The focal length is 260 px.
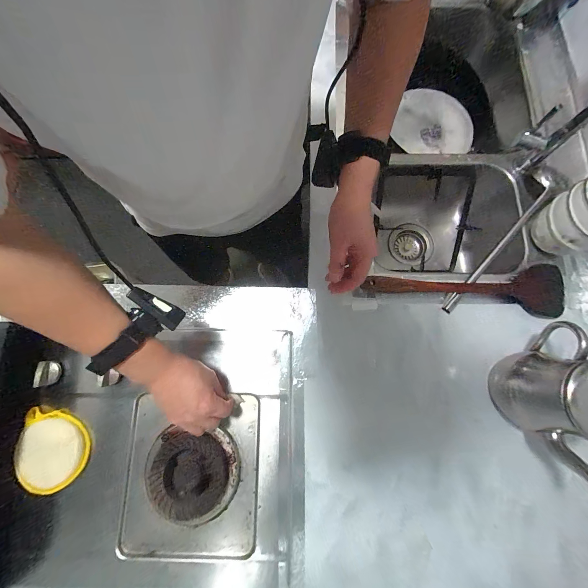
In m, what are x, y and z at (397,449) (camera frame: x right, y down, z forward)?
(0.173, 0.260, 0.432)

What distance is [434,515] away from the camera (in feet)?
1.362

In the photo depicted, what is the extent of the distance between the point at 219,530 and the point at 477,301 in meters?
0.594

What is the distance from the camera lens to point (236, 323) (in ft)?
1.571

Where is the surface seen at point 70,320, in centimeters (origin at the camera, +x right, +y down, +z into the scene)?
(-23.2, 2.8, 26.8)

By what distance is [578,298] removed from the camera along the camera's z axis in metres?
0.472

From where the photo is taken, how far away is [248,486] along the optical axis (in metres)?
0.414

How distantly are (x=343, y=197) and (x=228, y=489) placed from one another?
1.549 ft

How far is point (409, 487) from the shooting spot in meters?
0.422

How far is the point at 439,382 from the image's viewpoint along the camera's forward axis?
1.496 ft

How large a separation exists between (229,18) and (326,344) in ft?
1.384

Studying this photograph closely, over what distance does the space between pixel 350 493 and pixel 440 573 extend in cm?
17.2

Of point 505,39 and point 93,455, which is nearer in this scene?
point 93,455

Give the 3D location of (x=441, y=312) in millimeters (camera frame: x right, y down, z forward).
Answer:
(273, 34, 479)

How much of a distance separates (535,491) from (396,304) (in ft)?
1.210

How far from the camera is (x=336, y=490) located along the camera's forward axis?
0.420m

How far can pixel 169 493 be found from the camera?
0.389 m

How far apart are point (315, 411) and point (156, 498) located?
270 millimetres

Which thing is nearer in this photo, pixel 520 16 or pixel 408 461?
pixel 408 461

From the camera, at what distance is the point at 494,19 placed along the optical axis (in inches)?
25.02

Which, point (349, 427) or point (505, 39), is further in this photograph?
point (505, 39)
